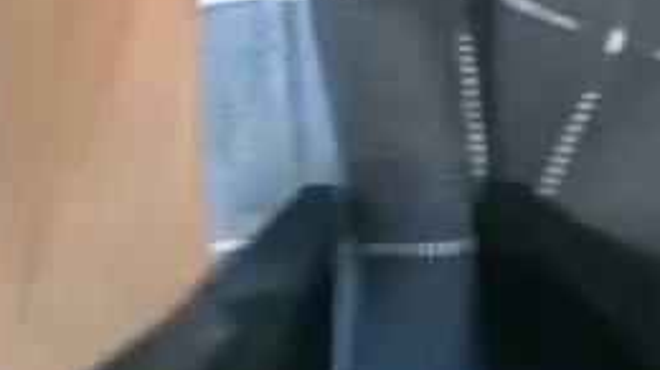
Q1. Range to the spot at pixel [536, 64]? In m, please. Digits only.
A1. 0.10

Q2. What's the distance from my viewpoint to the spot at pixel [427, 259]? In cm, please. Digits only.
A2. 10

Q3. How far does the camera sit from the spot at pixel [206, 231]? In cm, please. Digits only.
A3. 11

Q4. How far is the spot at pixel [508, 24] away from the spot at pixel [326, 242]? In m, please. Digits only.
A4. 0.04

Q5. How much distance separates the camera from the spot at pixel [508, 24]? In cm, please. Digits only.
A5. 10

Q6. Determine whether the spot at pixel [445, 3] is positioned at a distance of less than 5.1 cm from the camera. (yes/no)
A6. No

